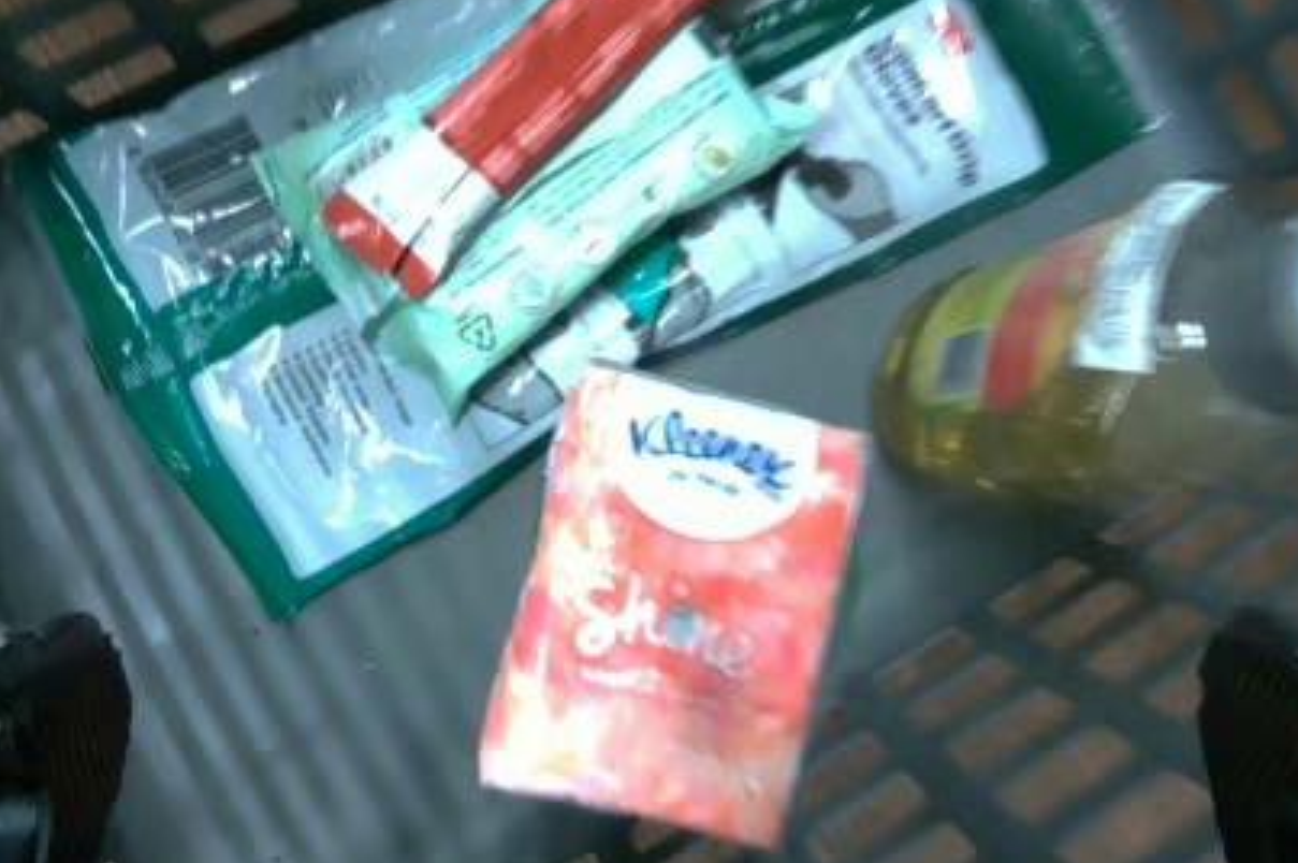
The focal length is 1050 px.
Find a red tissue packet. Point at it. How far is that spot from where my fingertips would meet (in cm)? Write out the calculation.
Where the fingertips would meet: at (658, 670), depth ≈ 9.5 cm
Red tissue packet: at (413, 204), depth ≈ 24.9 cm
Ahead = object depth - fingertip depth = 24.9 - 9.5 = 15.4 cm
Right of the fingertips ≈ -6.0 cm
Down from the fingertips ≈ -5.7 cm
Straight-line distance = sqrt(ahead^2 + right^2 + down^2) = sqrt(15.4^2 + (-6.0)^2 + (-5.7)^2) = 17.5 cm
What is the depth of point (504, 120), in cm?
25.4
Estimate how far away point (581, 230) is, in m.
0.26
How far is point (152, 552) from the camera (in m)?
0.27
